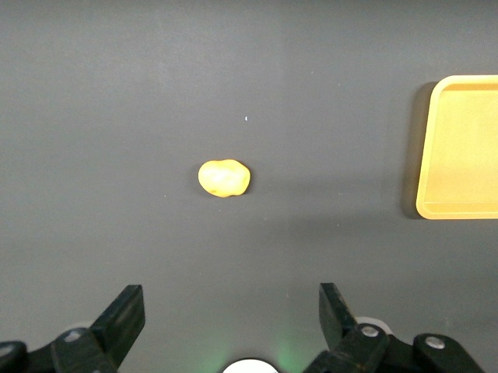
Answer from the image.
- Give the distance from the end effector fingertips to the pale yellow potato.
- about 37.6 centimetres
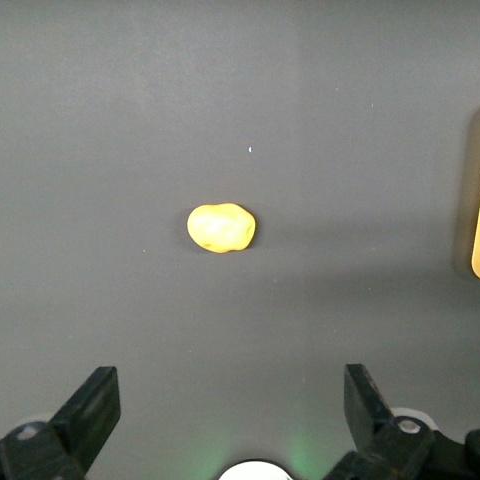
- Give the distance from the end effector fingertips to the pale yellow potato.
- about 36.7 centimetres
